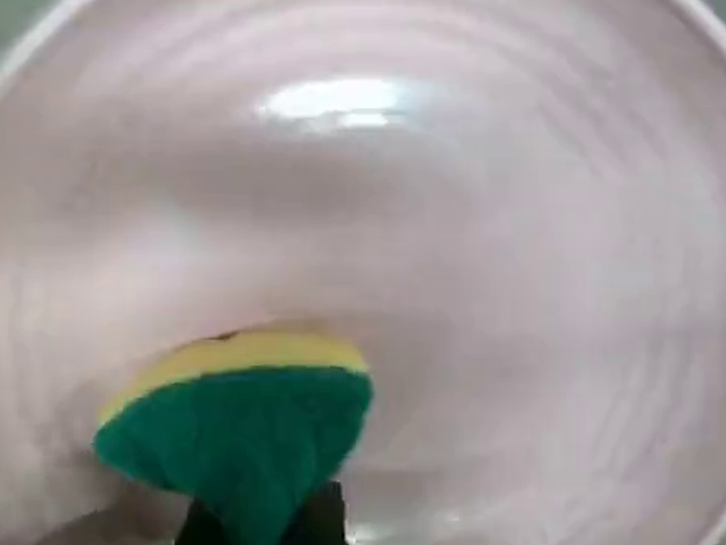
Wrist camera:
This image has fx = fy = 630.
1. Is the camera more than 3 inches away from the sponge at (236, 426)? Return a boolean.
True
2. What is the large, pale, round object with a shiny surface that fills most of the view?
It looks like a dish, such as a bowl or plate.
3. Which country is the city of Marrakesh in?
Morocco
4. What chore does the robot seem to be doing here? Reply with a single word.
Cleaning
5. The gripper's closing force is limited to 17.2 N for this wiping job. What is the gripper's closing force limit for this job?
17.2 N
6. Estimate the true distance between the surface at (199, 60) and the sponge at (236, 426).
Around 3 inches
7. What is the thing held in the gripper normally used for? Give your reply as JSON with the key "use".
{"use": "scrubbing and washing dishes or surfaces"}
